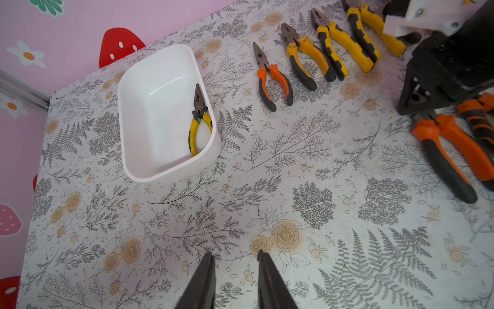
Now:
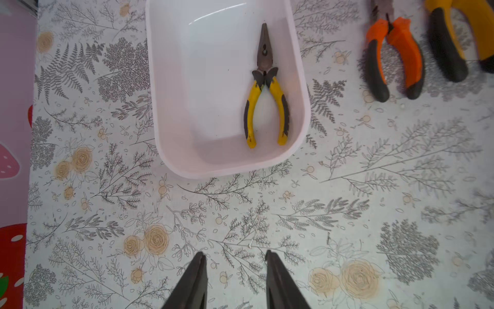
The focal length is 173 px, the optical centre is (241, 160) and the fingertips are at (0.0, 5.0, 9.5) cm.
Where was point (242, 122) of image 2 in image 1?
[188, 144]
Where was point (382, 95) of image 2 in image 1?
[272, 107]
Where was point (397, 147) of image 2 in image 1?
[291, 136]
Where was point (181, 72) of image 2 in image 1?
[146, 124]
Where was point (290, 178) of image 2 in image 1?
[226, 175]
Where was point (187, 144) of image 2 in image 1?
[151, 169]
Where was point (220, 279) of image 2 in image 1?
[183, 269]
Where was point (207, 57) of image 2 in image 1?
[163, 111]
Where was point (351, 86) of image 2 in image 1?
[255, 107]
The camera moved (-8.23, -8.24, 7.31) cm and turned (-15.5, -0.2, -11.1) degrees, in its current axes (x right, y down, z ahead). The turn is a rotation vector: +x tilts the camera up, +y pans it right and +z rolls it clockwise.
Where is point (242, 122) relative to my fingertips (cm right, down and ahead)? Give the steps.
Same point in image 1: (188, 144)
Lens distortion: small
Corrected for the turn = (188, 144) rotated by (15.5, 0.2, 11.1) degrees = (194, 84)
Disparity in x = 194 - 242 = -48 px
Pixels from centre = 194 - 241 = -47 px
Depth = (focal length × move right - pixels from centre × move ahead) / disparity = (173 × (-8.23) - (-47) × 7.31) / (-48) = (-1423.79 - (-343.57)) / (-48) = -1080.22 / (-48) = 22.5 cm
Right of the camera ≈ 0.2 cm
Down from the camera ≈ -4.6 cm
From the fingertips = (right, down, depth) - fingertips = (0.2, -4.6, 22.5) - (0.0, 5.0, 9.5) = (0.2, -9.6, 13.0) cm
Would the fingertips close on that exact spot? no
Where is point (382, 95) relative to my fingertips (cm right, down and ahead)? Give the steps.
Same point in image 1: (272, 107)
Lens distortion: small
Corrected for the turn = (272, 107) rotated by (15.5, 0.2, 11.1) degrees = (292, 58)
Disparity in x = 292 - 382 = -90 px
Pixels from centre = 292 - 241 = 51 px
Depth = (focal length × move right - pixels from centre × move ahead) / disparity = (173 × (-8.23) - 51 × 7.31) / (-90) = (-1423.79 - 372.81) / (-90) = -1796.6 / (-90) = 20.0 cm
Right of the camera ≈ 16.5 cm
Down from the camera ≈ -7.0 cm
From the fingertips = (right, down, depth) - fingertips = (16.5, -7.0, 20.0) - (0.0, 5.0, 9.5) = (16.5, -12.0, 10.5) cm
Would the fingertips close on that exact spot? no
